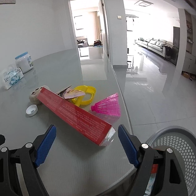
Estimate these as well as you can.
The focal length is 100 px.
closer to camera: the long red box at pixel (76, 115) or the pink shuttlecock at pixel (109, 105)?

The long red box

Tell me the width of the long red box at pixel (76, 115) in the real world.

3 centimetres

How do the torn snack wrapper at pixel (73, 93) and the grey table at pixel (71, 160) compare, which is closer to the camera?

The grey table

